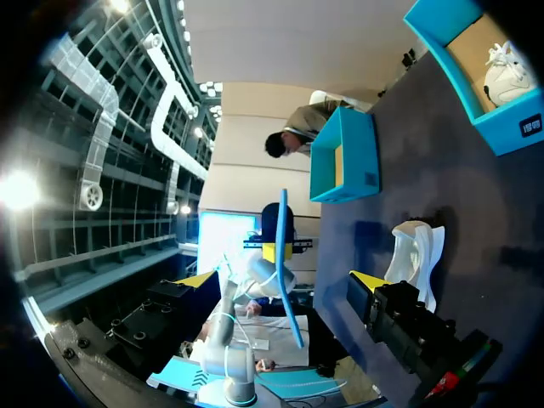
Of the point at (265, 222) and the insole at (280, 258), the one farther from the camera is the point at (265, 222).
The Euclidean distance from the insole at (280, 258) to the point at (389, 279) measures 25.8cm.
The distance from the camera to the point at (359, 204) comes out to 65.5cm.
